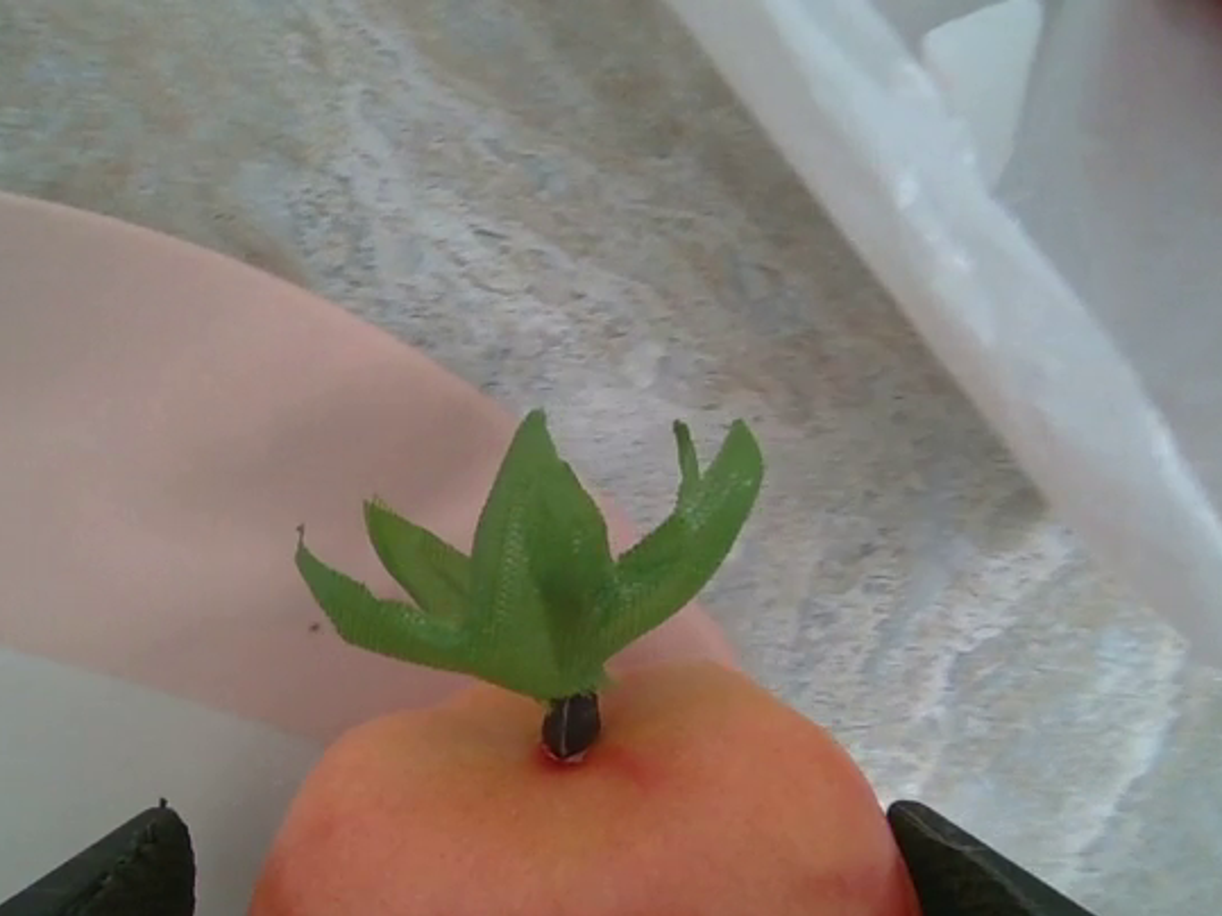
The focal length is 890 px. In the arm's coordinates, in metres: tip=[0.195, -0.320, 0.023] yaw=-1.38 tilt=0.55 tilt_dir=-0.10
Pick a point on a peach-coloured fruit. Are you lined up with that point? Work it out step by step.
Peach-coloured fruit: at (583, 910)
Going straight down, the gripper lands at: (533, 854)
Gap right in the picture ≈ -0.001 m
Gap up in the picture ≈ 0.004 m
Picture right, in the arm's axes = (cos(yaw), sin(yaw)) = (cos(-1.38), sin(-1.38)) = (0.190, -0.982)
Picture up, in the arm's axes = (-sin(yaw), cos(yaw)) = (0.982, 0.190)
Move = gap right × picture right + gap up × picture up = -0.001 × (0.190, -0.982) + 0.004 × (0.982, 0.190) = (0.004, 0.002) m
Goal = tip + move = (0.195, -0.320) + (0.004, 0.002) = (0.199, -0.318) m
Length of the move = √(0.004² + 0.002²) = 0.004 m
Lined up (within 0.02 m)? 0.004 < 0.02, so yes
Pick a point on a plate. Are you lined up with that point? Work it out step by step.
Plate: at (71, 454)
Going straight down, the gripper lands at: (533, 854)
Gap right in the picture ≈ -0.051 m
Gap up in the picture ≈ 0.045 m
Picture right, in the arm's axes = (cos(yaw), sin(yaw)) = (cos(-1.38), sin(-1.38)) = (0.190, -0.982)
Picture up, in the arm's axes = (-sin(yaw), cos(yaw)) = (0.982, 0.190)
Move = gap right × picture right + gap up × picture up = -0.051 × (0.190, -0.982) + 0.045 × (0.982, 0.190) = (0.035, 0.059) m
Goal = tip + move = (0.195, -0.320) + (0.035, 0.059) = (0.230, -0.261) m
Length of the move = √(0.035² + 0.059²) = 0.069 m
Lined up (within 0.02 m)? 0.069 ≥ 0.02, so no
